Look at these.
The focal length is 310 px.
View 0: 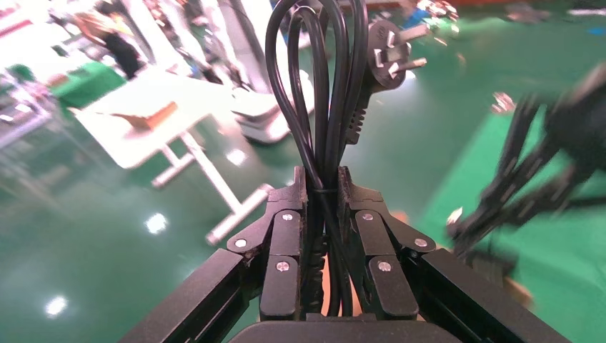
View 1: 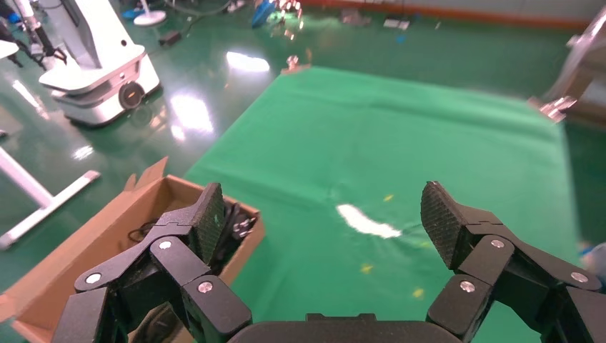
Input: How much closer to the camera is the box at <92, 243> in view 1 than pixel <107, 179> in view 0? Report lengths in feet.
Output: 7.5 feet
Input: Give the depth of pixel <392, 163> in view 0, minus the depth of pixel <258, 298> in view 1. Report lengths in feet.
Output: 4.8 feet
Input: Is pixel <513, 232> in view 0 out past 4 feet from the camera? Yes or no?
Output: no
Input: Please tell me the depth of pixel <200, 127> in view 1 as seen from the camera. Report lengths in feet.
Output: about 6.6 feet
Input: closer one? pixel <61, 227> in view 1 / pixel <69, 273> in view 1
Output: pixel <69, 273> in view 1
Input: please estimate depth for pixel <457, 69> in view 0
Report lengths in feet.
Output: about 7.7 feet
